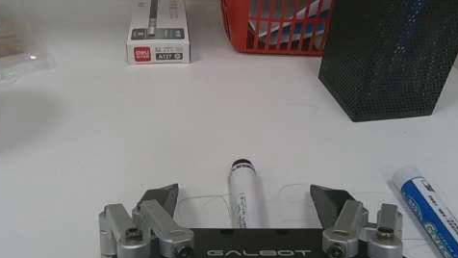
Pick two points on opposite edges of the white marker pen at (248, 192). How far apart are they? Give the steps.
Physical size ≈ 2.0 cm
Endpoints: (229, 196), (262, 191)
Apparent size = √((262 − 229)² + (196 − 191)²) = 33 px
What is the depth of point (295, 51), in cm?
37.4
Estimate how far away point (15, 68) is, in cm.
33.2
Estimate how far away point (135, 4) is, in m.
0.421
